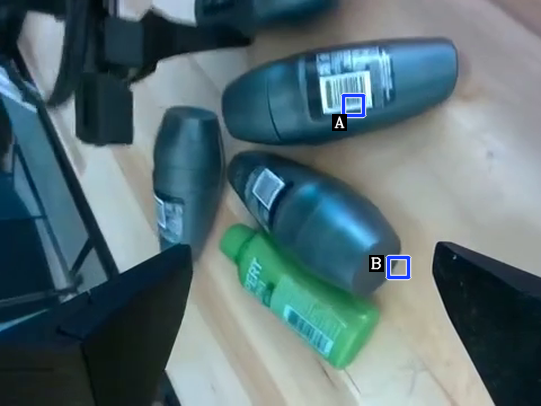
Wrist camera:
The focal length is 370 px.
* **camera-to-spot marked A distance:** 16.3 centimeters
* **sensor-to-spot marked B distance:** 18.0 centimeters
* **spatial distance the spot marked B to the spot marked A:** 8.2 centimeters
